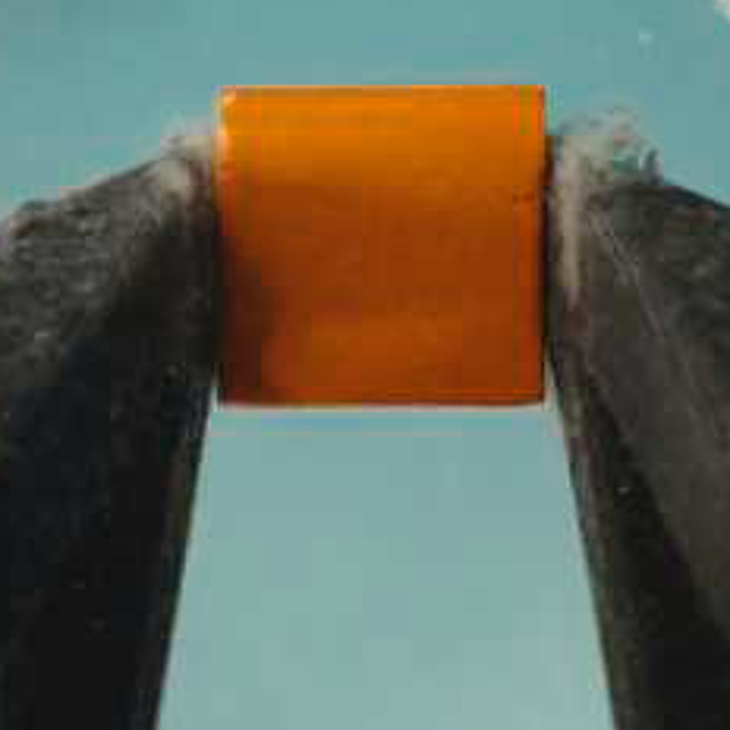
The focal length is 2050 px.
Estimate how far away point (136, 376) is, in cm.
11.9
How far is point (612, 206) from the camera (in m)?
0.135
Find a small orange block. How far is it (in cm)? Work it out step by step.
Pixel: (385, 243)
Opposite edges: (221, 247), (542, 247)
Span in pixels = 542 − 221 = 321 px
Actual span ≈ 2.2 cm
Depth = focal length × actual span ÷ span in pixels = 2050 × 2.2 ÷ 321 = 14.0 cm
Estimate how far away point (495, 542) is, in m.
0.308
